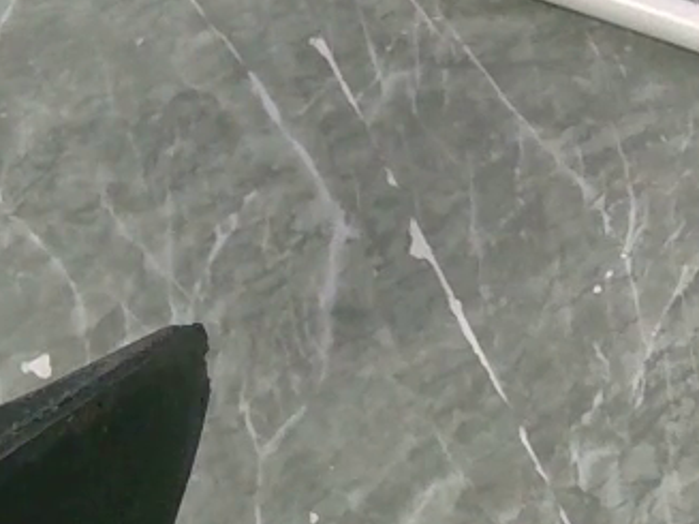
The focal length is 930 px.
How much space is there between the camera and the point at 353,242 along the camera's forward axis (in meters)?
0.46

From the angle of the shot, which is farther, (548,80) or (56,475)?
(548,80)

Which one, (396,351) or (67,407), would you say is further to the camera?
(396,351)

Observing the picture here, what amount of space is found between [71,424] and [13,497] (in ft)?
0.04

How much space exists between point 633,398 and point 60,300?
0.27 meters

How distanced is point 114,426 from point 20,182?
36.3cm

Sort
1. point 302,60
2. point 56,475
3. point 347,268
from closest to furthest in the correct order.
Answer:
point 56,475
point 347,268
point 302,60

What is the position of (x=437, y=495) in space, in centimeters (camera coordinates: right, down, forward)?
(4.0, 10.4, 41.6)

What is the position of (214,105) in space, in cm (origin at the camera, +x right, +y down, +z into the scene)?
(-6.5, -7.8, 47.7)

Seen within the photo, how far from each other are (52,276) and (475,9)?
255mm

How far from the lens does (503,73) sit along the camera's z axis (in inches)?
19.30

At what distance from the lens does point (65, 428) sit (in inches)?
4.28

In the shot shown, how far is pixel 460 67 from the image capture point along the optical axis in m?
0.49

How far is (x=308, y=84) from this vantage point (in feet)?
1.58

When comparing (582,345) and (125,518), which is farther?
(582,345)

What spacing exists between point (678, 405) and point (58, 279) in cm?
29.6

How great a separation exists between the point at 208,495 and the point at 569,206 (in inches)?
8.72

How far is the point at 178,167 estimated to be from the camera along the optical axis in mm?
464

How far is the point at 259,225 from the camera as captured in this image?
1.495ft

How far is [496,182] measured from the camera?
1.538 ft

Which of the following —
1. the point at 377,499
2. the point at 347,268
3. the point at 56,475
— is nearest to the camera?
the point at 56,475

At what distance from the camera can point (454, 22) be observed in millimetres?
500

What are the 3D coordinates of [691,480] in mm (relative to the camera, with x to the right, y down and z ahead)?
(163, 104, 422)
